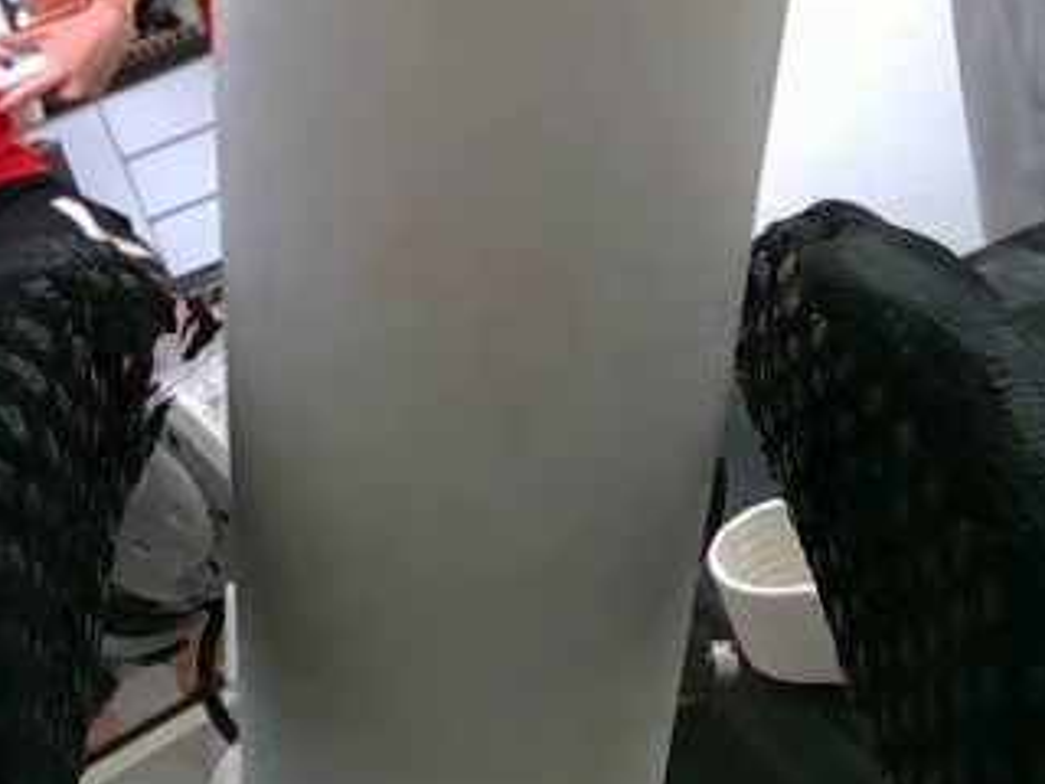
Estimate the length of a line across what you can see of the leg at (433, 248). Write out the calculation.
True size ~ 3.3 cm
Edge pixels: (226, 248), (746, 248)
Size in pixels = 746 - 226 = 520 px
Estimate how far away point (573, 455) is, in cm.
7.8
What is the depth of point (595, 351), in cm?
7.6
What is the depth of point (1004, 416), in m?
0.067
